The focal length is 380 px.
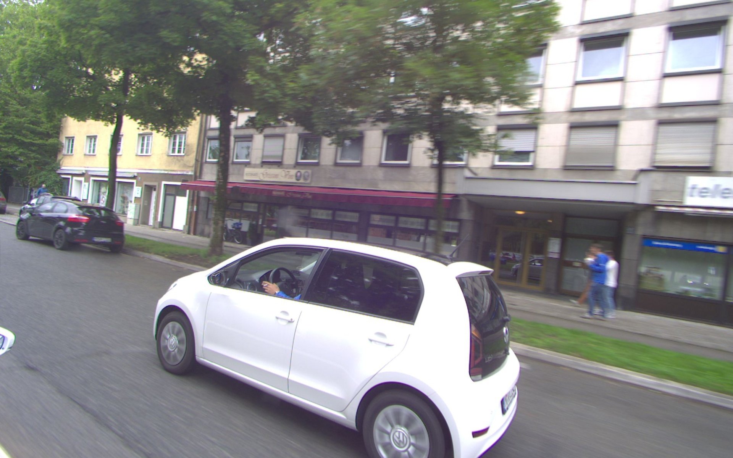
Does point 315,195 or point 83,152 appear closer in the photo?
point 315,195

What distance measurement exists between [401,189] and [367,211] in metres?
1.81

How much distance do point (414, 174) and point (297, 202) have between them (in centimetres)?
604

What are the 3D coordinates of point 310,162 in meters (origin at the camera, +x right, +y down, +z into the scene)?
(-2.75, -3.51, 17.83)

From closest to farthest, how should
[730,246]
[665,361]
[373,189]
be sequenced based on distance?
[665,361], [730,246], [373,189]

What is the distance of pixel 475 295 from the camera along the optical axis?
2372 mm

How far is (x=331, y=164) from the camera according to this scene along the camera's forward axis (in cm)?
1714

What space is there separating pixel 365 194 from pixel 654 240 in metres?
9.74

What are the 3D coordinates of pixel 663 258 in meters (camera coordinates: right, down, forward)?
(9.24, 0.58, 11.77)

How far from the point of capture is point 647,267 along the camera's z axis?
11.9 metres

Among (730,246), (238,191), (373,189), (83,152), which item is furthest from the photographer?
(83,152)

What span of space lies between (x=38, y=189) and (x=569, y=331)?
38.6 meters

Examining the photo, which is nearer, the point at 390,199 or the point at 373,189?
the point at 390,199

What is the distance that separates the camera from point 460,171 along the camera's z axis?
1267 centimetres

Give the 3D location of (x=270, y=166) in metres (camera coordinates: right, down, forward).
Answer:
(-4.96, -3.52, 19.05)

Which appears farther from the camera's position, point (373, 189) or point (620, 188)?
point (373, 189)

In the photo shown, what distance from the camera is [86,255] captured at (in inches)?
425

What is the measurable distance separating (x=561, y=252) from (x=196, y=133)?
20.2 meters

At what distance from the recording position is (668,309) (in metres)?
11.0

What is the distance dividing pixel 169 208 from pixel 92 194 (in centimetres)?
957

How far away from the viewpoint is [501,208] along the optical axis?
587 inches

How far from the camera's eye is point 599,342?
6869mm

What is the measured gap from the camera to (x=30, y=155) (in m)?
29.3
